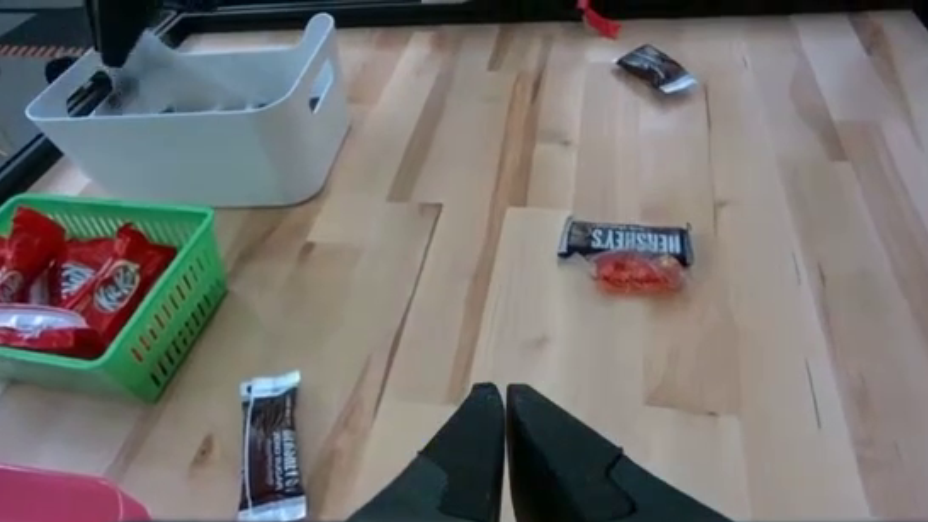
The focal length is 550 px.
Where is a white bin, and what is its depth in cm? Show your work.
Location: (247, 155)
Edges: (61, 149), (345, 102)
Size in pixels = sqrt((345 - 61)^2 + (149 - 102)^2) = 288 px
Actual size ≈ 19.9 cm
Distance from the camera = focal length * actual size / size in pixels = 550 * 19.9 / 288 = 38.0 cm
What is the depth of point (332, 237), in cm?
37.3
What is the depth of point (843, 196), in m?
0.343
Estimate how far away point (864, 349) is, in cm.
27.3
